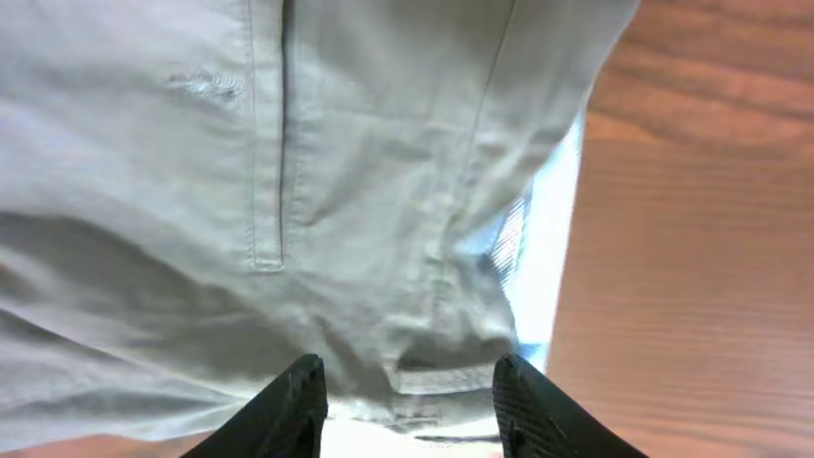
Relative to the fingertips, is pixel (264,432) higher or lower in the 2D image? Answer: lower
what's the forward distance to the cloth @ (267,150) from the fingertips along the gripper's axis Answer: approx. 9.3 centimeters
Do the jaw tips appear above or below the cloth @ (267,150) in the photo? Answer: below
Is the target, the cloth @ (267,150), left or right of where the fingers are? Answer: left
